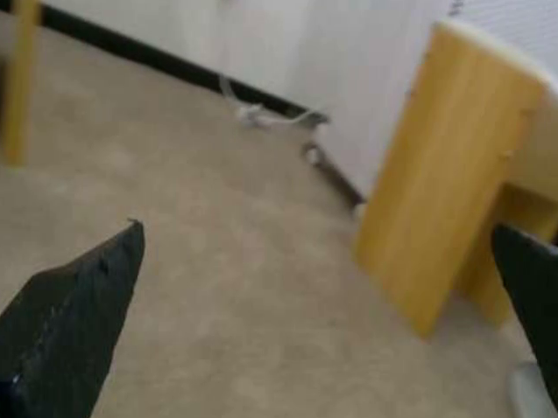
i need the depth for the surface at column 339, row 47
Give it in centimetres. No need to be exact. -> about 168 centimetres
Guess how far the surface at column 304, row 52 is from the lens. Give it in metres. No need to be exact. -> about 1.63 metres
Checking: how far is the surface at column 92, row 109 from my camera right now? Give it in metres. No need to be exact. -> about 0.93 metres
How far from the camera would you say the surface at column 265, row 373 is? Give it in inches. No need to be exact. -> about 22 inches
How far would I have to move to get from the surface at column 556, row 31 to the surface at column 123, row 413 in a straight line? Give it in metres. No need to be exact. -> about 1.25 metres
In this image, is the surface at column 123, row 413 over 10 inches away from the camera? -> yes
